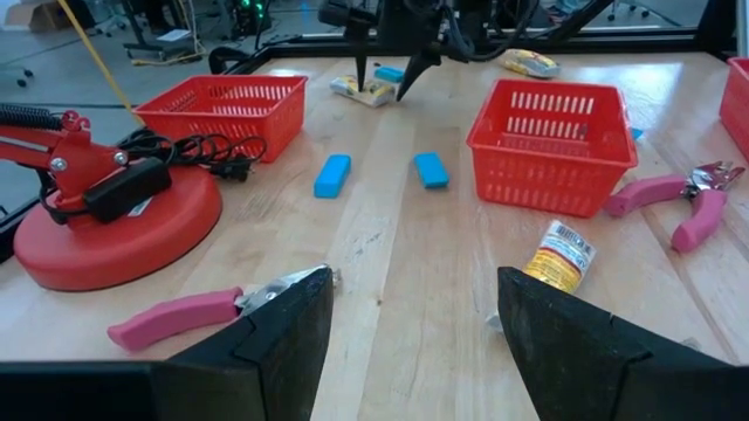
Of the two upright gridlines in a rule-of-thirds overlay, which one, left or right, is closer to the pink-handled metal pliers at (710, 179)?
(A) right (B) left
A
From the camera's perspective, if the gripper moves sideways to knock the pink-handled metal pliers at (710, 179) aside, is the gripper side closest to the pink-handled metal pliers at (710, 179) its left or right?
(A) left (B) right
B
